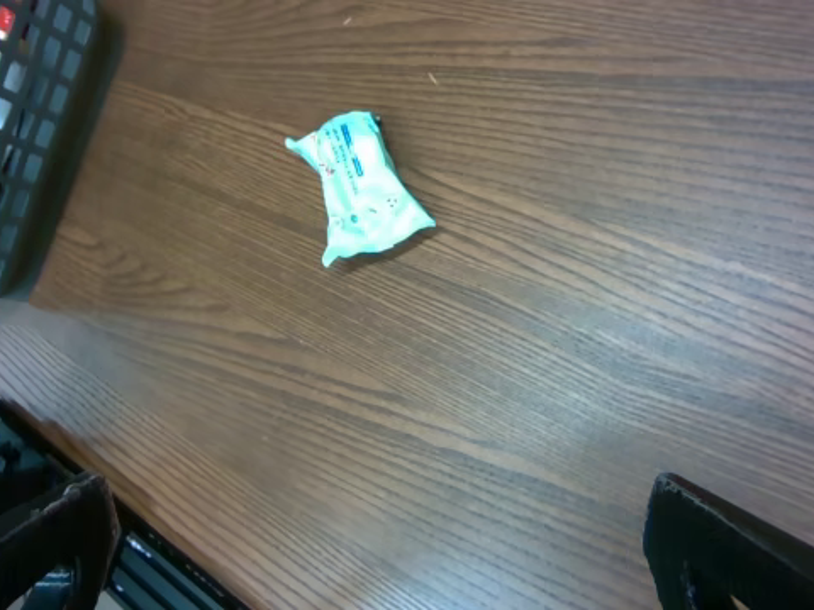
Prompt: What distance along the pointing axis separates the jaws from the teal wipes pack near (375, 212)? Roughly is fine. Tell me briefly.
Response: Around 0.32 meters forward.

